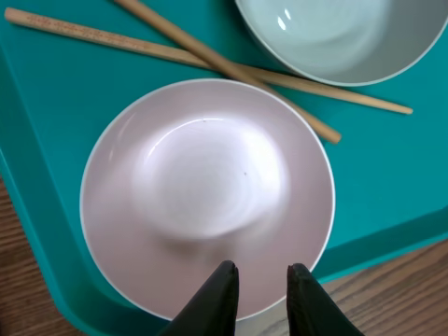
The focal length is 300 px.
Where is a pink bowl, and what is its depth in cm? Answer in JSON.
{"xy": [208, 183], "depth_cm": 18.1}
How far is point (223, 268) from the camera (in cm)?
8.6
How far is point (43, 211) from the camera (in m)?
0.17
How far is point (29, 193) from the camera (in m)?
0.17
